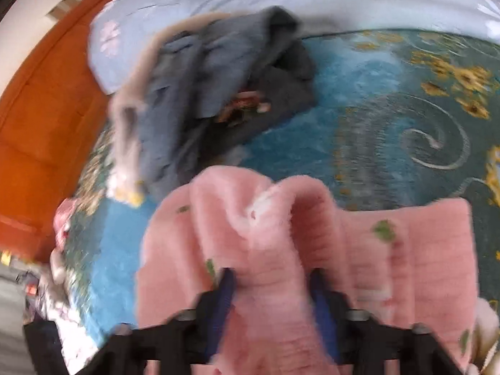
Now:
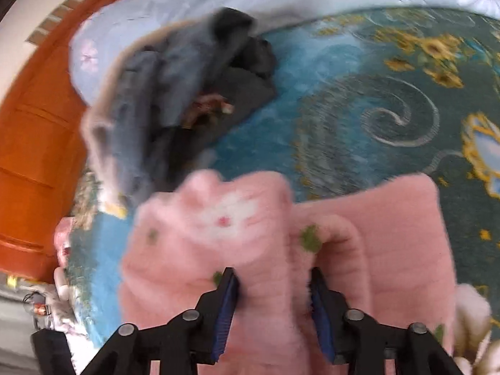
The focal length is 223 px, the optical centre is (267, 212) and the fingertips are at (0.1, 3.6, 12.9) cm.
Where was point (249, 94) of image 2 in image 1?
[287, 96]
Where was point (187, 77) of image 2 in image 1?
[232, 69]
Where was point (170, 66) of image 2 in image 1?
[215, 55]
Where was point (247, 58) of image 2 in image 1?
[289, 60]
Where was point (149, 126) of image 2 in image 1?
[185, 114]
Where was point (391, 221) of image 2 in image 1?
[435, 237]
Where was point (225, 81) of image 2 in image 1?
[266, 80]
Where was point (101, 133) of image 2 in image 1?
[131, 114]
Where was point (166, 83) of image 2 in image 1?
[208, 72]
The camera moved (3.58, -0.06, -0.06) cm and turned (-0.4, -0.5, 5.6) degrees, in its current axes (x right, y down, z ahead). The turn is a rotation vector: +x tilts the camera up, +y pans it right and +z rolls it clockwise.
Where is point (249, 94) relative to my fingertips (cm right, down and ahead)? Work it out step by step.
In image 1: (287, 96)
Lens distortion: too large to triangulate
Estimated depth ≈ 24.6 cm
Right of the camera ≈ -2.2 cm
Down from the camera ≈ -14.5 cm
Offset = (right, down, depth) − fingertips = (-2.2, -14.5, 24.6) − (0.1, 3.6, 12.9) = (-2.3, -18.1, 11.7) cm
Between the fingers? no
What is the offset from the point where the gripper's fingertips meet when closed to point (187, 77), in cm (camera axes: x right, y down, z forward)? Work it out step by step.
In image 1: (232, 69)
Lens distortion: too large to triangulate
Estimated depth ≈ 19.1 cm
Right of the camera ≈ -8.4 cm
Down from the camera ≈ -14.1 cm
Offset = (right, down, depth) − fingertips = (-8.4, -14.1, 19.1) − (0.1, 3.6, 12.9) = (-8.5, -17.7, 6.2) cm
Between the fingers? no
